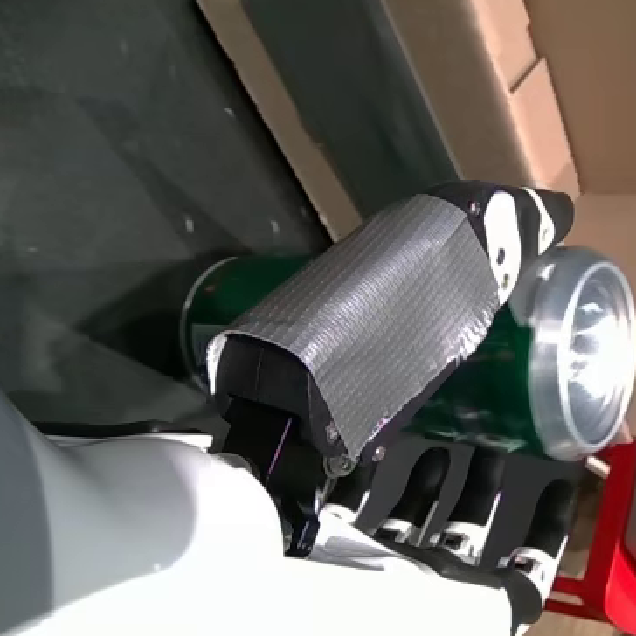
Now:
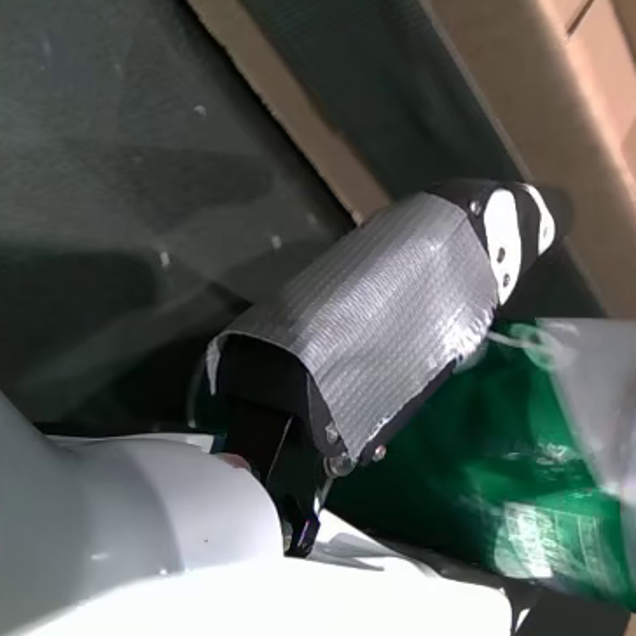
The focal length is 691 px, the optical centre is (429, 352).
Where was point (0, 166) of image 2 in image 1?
[48, 136]
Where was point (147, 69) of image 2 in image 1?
[168, 73]
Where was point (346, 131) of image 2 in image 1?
[326, 145]
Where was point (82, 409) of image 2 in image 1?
[89, 345]
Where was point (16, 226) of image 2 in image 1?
[54, 186]
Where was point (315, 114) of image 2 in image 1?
[301, 128]
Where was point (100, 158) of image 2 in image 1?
[124, 140]
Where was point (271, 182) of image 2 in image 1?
[256, 180]
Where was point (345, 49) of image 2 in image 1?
[336, 79]
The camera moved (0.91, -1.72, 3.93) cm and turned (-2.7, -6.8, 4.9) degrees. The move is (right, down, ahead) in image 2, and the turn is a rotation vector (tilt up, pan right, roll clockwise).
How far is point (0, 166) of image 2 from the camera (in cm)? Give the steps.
Match in image 1: (48, 136)
Lens distortion: small
Corrected for the turn = (48, 136) rotated by (2.7, 6.8, -4.9) degrees = (127, 142)
Disparity in x = 127 − 0 = 127 px
Pixels from centre = 127 − 429 = -302 px
Depth = (focal length × move right − pixels from centre × move ahead) / disparity = (691 × 0.91 − (-302) × 3.93) / 127 = (628.81 − (-1186.86)) / 127 = 1815.67 / 127 = 14.3 cm
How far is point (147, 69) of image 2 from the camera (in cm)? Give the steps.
Match in image 1: (168, 73)
Lens distortion: small
Corrected for the turn = (168, 73) rotated by (2.7, 6.8, -4.9) degrees = (231, 66)
Disparity in x = 231 − 147 = 84 px
Pixels from centre = 231 − 429 = -198 px
Depth = (focal length × move right − pixels from centre × move ahead) / disparity = (691 × 0.91 − (-198) × 3.93) / 84 = (628.81 − (-778.14)) / 84 = 1406.95 / 84 = 16.7 cm
